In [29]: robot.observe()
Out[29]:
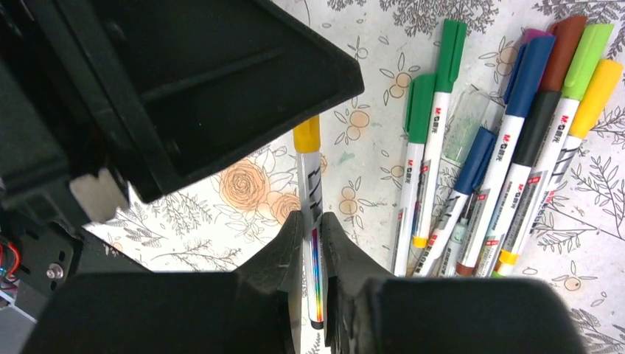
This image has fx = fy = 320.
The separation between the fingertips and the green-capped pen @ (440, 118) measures 10.3 cm.
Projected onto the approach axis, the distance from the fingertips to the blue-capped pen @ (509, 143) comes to 4.7 cm.
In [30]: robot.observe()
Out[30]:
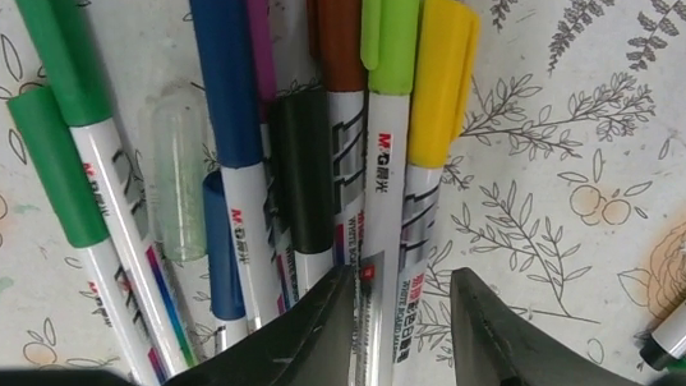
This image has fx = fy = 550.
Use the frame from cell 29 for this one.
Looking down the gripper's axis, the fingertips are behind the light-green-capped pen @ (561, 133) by 5.1 cm.
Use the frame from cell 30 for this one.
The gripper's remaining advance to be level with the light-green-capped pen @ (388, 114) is 2.1 cm.
